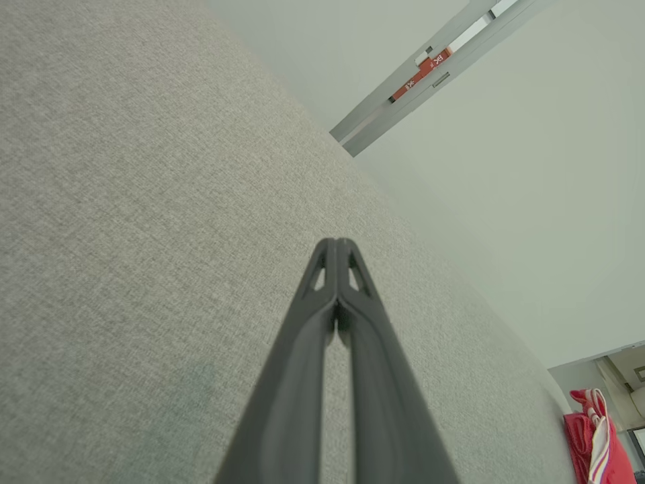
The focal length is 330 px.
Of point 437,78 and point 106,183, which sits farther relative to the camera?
point 437,78

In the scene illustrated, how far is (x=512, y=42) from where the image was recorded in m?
0.535

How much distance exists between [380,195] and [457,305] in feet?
0.533

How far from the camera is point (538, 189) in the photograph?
27.12 inches

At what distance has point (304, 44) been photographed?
588mm

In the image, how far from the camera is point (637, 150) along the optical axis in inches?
23.66

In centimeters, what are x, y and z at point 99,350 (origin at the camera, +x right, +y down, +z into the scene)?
(-8.9, 4.3, 13.0)

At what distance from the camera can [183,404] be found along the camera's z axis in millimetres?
143

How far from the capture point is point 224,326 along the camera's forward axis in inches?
6.70

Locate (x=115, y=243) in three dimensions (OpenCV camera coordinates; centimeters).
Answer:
(-9.6, 0.1, 15.1)

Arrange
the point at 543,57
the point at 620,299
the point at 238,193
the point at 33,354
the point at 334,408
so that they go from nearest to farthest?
1. the point at 33,354
2. the point at 334,408
3. the point at 238,193
4. the point at 543,57
5. the point at 620,299

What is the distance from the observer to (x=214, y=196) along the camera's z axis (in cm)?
20.3

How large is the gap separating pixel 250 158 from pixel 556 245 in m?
0.805

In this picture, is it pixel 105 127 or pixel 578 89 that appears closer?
pixel 105 127

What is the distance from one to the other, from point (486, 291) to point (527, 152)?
1.319 ft

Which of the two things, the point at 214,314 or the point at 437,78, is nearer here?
the point at 214,314

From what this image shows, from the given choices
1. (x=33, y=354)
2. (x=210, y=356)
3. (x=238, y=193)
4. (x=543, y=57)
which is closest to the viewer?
(x=33, y=354)

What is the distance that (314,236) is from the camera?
0.255 metres

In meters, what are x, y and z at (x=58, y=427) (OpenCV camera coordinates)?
(-0.093, 0.065, 0.113)

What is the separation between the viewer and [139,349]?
0.140 metres

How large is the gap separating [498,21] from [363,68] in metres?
0.237

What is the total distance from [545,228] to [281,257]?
75.5cm

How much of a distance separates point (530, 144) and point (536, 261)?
317 mm
